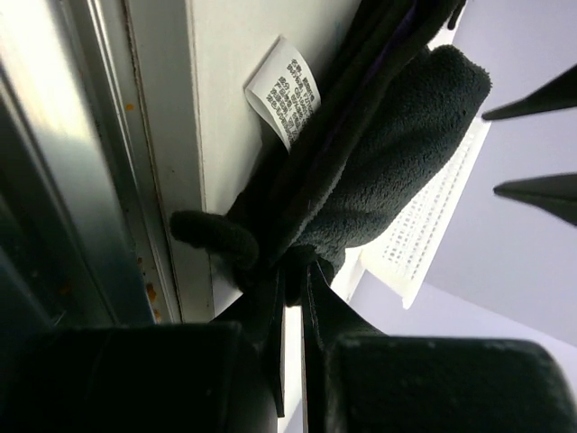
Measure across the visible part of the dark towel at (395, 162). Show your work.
True size: about 10.3 cm
Endpoints: (333, 265), (461, 54)
Apparent size = sqrt((461 - 333)^2 + (265 - 54)^2) = 247 px
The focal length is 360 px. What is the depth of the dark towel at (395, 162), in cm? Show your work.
Distance = focal length * true size / apparent size = 360 * 10.3 / 247 = 15.0 cm
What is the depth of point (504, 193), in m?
0.203
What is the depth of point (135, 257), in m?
0.077
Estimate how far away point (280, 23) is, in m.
0.096
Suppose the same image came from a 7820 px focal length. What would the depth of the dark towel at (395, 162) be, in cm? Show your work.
Distance = focal length * true size / apparent size = 7820 * 10.3 / 247 = 326.1 cm
